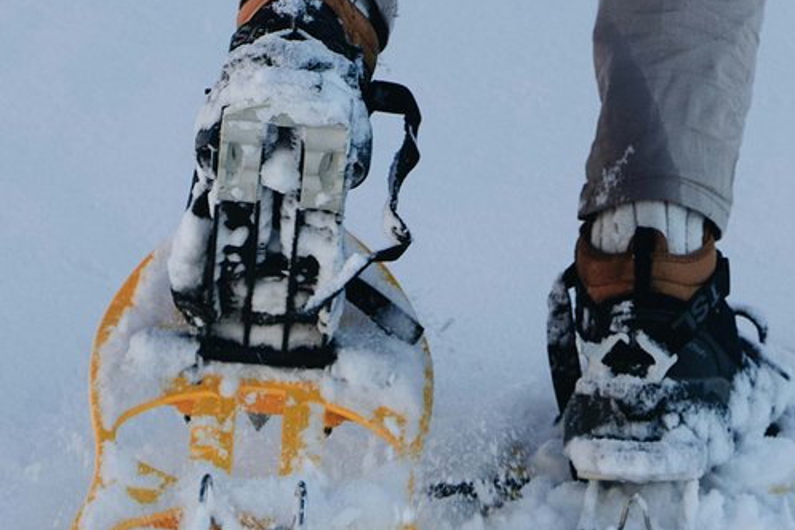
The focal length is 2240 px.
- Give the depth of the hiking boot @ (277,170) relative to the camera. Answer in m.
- 1.34 metres.
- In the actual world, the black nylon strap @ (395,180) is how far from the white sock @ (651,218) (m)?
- 0.17 metres.
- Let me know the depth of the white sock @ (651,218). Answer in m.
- 1.46 metres.
